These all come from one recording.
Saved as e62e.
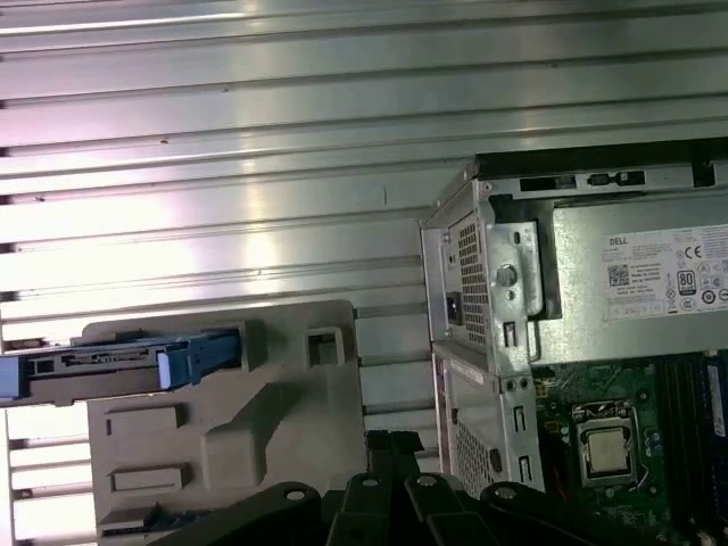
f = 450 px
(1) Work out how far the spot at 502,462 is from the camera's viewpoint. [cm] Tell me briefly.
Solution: Close to 20.9cm.
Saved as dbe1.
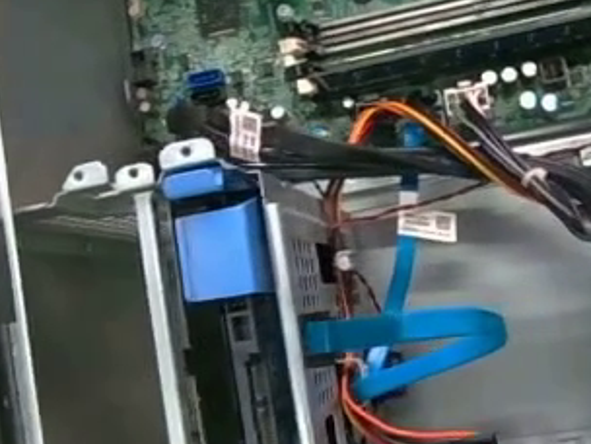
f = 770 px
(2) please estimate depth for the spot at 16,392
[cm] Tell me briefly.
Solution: Estimated at 23.7cm.
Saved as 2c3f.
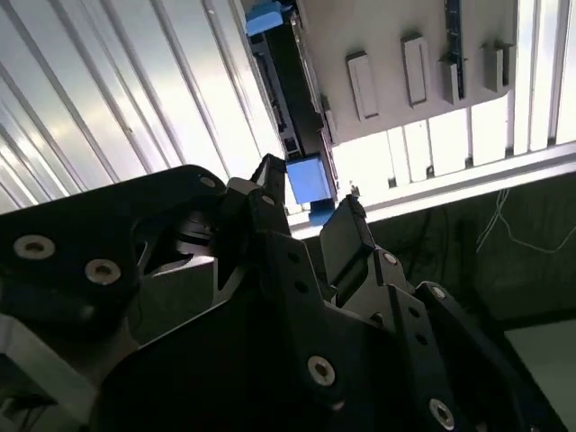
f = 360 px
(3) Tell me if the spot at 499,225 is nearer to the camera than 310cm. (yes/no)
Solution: Yes.
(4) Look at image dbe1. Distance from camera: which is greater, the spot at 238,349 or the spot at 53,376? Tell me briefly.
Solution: The spot at 53,376 is more distant.
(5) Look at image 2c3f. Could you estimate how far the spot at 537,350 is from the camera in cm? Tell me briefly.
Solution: Depth: 168.9cm.
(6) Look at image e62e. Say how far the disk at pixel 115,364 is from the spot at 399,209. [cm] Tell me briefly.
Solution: ~24.1cm
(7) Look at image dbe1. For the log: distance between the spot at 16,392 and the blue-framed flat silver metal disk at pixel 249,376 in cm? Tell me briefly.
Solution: I get 7.1cm.
